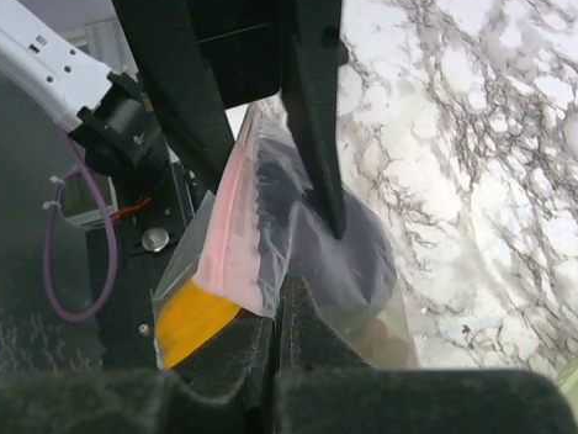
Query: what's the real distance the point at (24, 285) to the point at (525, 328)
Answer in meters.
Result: It comes to 0.540 m.
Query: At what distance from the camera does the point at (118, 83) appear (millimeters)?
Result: That's 464 mm.
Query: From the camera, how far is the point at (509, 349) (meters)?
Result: Depth: 0.473 m.
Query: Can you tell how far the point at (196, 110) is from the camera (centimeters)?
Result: Depth: 17.4 cm.
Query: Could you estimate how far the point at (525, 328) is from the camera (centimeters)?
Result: The camera is 48.2 cm from the point at (525, 328).
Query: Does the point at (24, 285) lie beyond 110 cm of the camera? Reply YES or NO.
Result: NO.
